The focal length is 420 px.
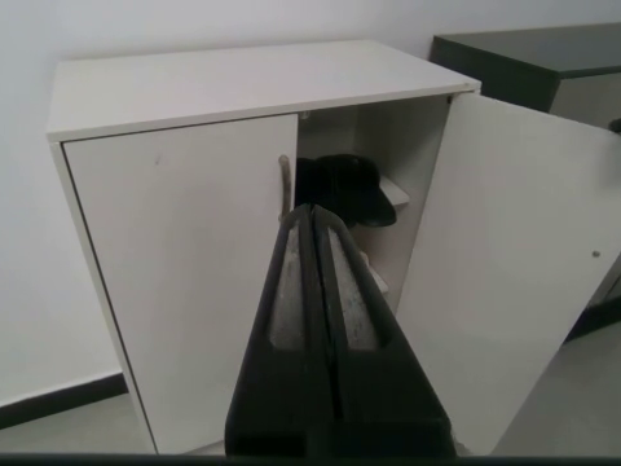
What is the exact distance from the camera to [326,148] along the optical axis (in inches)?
29.24

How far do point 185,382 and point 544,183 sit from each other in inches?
19.60

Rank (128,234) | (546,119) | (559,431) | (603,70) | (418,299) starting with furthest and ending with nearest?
(559,431) → (418,299) → (603,70) → (546,119) → (128,234)

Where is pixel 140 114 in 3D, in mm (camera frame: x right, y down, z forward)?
(-144, -100, 352)

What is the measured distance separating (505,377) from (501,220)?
0.24 metres

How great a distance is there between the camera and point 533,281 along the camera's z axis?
21.64 inches

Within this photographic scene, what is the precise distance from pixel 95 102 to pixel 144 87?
2.27 inches

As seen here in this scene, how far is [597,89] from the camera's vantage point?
581 millimetres

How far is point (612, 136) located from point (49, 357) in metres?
0.89

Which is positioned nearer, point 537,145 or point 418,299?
point 537,145

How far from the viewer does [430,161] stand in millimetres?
575

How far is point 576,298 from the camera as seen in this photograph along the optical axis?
52.4 centimetres

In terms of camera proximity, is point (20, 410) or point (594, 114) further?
point (20, 410)

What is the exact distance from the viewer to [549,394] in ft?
3.31

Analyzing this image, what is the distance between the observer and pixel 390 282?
0.73 meters

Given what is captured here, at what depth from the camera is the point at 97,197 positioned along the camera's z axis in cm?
36.0

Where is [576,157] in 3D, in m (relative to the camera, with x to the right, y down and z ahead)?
(0.276, -0.079, 0.468)

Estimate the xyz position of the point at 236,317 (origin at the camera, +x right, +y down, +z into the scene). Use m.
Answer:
(-0.094, 0.106, 0.526)

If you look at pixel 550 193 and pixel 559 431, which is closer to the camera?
pixel 550 193

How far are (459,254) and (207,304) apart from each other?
0.35 meters

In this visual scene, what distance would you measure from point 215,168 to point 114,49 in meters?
0.27

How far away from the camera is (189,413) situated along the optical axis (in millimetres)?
597

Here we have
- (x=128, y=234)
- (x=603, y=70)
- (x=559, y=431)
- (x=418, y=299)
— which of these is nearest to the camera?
(x=128, y=234)
